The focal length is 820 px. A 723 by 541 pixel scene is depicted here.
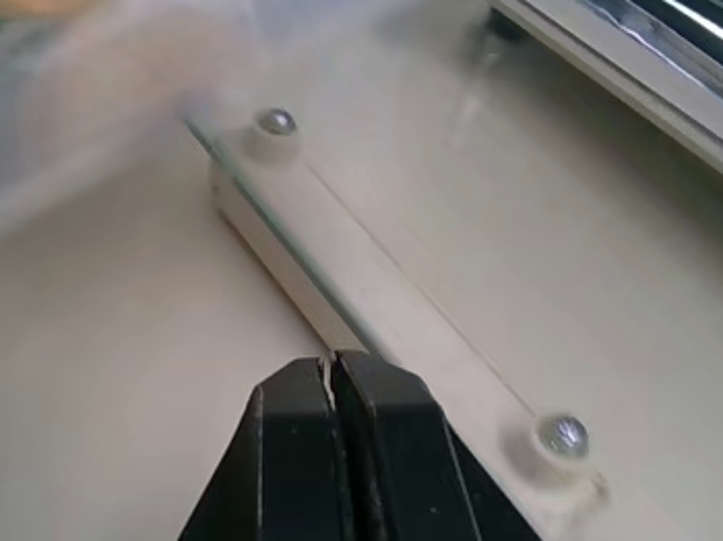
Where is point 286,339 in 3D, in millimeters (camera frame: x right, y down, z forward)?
(-18, 17, 197)

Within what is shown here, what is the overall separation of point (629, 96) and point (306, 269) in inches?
4.15

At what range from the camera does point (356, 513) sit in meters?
0.067

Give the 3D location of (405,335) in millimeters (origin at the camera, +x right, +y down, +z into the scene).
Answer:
(9, 14, 175)

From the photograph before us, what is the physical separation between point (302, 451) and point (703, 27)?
25.8 cm

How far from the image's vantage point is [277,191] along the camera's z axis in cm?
19.0

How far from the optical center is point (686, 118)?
22.1cm

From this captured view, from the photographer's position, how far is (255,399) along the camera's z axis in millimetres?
78

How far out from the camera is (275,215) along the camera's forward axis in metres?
0.186

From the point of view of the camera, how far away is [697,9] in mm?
290

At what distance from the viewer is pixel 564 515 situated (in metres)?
0.159

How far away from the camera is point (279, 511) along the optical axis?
6.4 cm

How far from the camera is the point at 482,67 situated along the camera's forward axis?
0.879ft

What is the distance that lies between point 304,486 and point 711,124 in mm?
187

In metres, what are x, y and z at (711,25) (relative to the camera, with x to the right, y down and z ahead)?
(0.115, -0.081, 0.283)

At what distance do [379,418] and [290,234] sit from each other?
11.4cm
